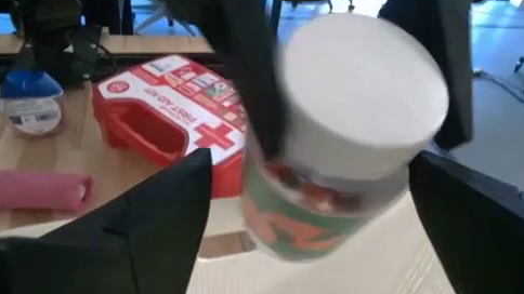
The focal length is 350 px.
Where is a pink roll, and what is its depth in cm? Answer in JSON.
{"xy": [12, 188], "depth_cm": 38.7}
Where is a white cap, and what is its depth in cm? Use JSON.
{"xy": [361, 78], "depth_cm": 10.1}
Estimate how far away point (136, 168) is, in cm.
47.8
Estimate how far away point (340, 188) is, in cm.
10.5
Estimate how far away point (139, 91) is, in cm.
48.4
